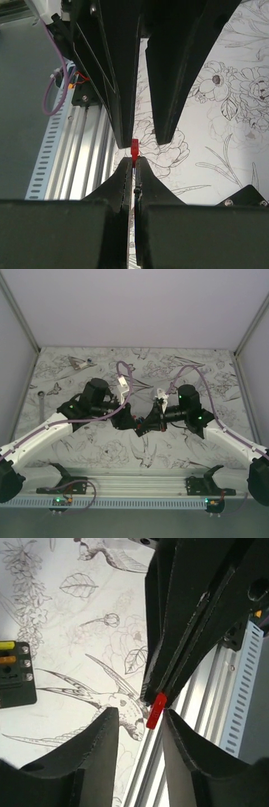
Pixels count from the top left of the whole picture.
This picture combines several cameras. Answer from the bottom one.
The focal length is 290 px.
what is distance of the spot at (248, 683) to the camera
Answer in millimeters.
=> 466 mm
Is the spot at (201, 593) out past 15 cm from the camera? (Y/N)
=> N
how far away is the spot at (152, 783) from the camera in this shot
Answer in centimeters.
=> 36.7 cm
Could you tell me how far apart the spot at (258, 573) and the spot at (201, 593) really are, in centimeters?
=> 2.3 cm
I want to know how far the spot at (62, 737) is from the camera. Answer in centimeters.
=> 33.1 cm
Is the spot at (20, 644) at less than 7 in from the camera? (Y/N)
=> N
